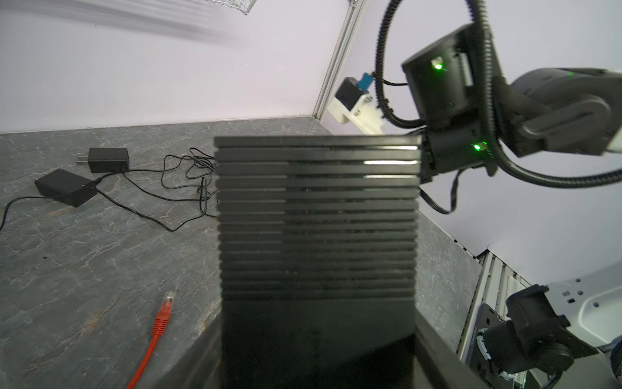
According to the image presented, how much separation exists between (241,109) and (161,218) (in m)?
0.414

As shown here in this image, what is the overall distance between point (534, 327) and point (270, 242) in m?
0.438

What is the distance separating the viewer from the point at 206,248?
344 millimetres

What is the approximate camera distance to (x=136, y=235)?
0.321 meters

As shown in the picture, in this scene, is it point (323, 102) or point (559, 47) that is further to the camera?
point (323, 102)

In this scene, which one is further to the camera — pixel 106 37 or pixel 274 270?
pixel 106 37

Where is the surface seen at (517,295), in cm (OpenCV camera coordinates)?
(32.4, 15.6, 35.0)

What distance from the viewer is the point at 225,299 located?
6.8 cm

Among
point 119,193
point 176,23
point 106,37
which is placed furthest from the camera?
point 176,23

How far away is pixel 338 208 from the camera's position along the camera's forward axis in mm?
66

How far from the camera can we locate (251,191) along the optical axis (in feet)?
0.211

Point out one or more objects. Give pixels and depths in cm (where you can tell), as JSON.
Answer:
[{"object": "clear plug", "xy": [167, 300]}, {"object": "black ribbed switch", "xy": [316, 219], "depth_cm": 6.6}]

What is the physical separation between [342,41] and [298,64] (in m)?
0.182

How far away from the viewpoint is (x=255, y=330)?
6.8 cm

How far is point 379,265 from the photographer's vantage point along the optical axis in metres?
0.067

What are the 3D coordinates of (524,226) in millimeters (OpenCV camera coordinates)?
(549, 86, 573)

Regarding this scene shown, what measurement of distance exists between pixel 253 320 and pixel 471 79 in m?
0.236

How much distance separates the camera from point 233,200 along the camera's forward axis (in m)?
0.065
